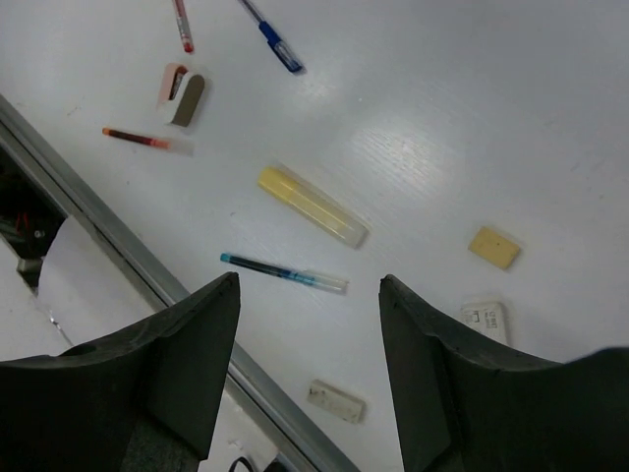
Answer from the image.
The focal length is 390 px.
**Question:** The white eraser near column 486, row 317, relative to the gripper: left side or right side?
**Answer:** right

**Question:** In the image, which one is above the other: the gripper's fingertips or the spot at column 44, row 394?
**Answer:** the gripper's fingertips

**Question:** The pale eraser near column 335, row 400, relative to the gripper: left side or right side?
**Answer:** right

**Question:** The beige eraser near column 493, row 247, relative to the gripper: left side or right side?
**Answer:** right

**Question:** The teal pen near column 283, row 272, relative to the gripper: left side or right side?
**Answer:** left

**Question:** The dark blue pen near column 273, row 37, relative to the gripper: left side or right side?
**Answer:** left

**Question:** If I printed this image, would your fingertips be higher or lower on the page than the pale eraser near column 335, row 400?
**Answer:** higher

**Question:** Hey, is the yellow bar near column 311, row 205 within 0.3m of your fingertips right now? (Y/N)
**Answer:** Y

